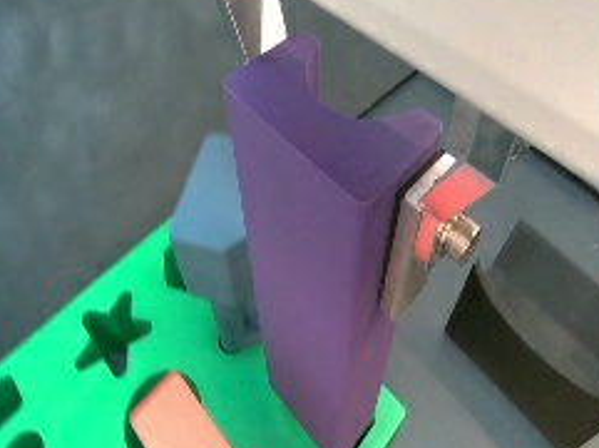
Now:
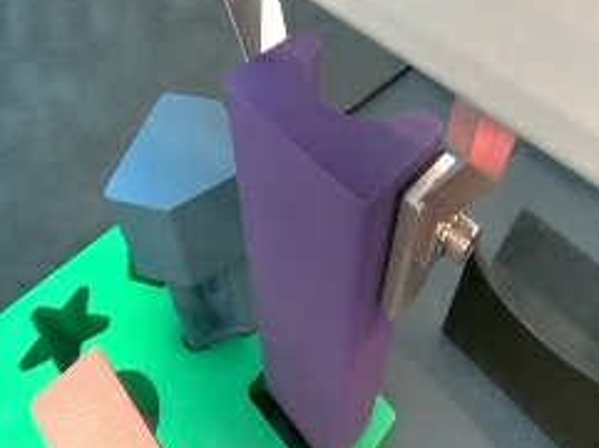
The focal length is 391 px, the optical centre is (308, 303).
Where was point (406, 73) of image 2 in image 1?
[412, 78]
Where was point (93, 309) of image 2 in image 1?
[136, 314]
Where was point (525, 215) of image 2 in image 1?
[522, 226]
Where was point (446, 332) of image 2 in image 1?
[448, 333]
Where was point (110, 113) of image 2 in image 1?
[142, 126]
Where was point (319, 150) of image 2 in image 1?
moved
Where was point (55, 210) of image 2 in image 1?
[94, 218]
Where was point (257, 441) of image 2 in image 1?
[287, 434]
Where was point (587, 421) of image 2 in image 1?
[570, 417]
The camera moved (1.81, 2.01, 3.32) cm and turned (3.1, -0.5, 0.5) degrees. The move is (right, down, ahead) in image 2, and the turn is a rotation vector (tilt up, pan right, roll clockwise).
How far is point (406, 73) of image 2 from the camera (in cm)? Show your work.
Match in image 1: (412, 78)
Lens distortion: small, but non-square pixels can throw off triangulation
Estimated depth ≈ 49.0 cm
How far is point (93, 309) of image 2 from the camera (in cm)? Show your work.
Match in image 1: (136, 314)
Lens distortion: small
With the camera's turn undone = (136, 314) rotated by (-3.1, 0.5, -0.5) degrees = (140, 337)
Shift in x = 140 − 93 = 47 px
Pixels from centre = 140 − 308 = -168 px
Depth = (focal length × move right − pixels from centre × move ahead) / shift = (391 × 1.81 − (-168) × 3.32) / 47 = (707.71 − (-557.76)) / 47 = 1265.47 / 47 = 26.9 cm
